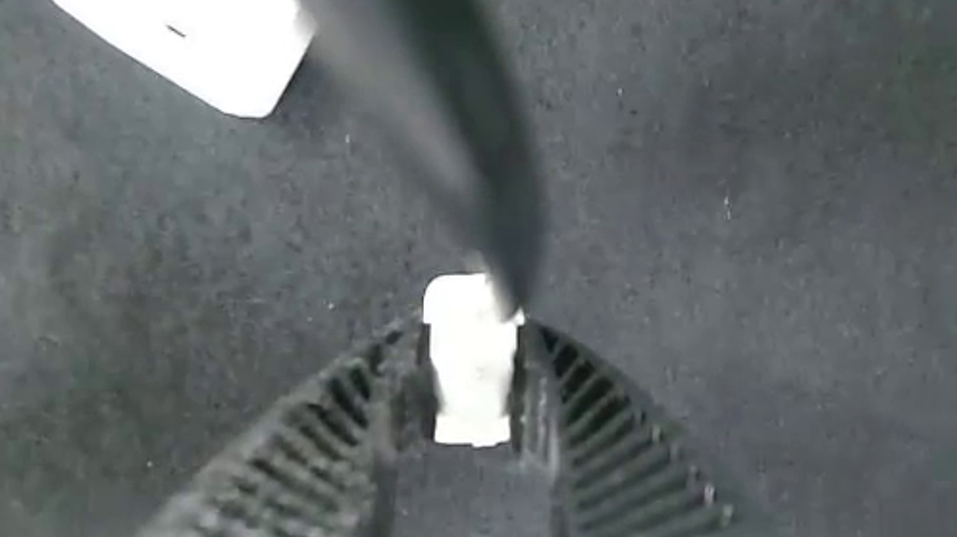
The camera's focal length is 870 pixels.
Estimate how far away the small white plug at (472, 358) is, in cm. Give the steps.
Real size ~ 1.2 cm
Edge pixels: (430, 358), (513, 358)
Size in the image = 513 - 430 = 83 px
Distance = focal length * real size / size in the image = 870 * 1.2 / 83 = 12.6 cm
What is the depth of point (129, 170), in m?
0.204
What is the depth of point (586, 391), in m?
0.113
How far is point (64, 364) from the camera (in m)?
0.210
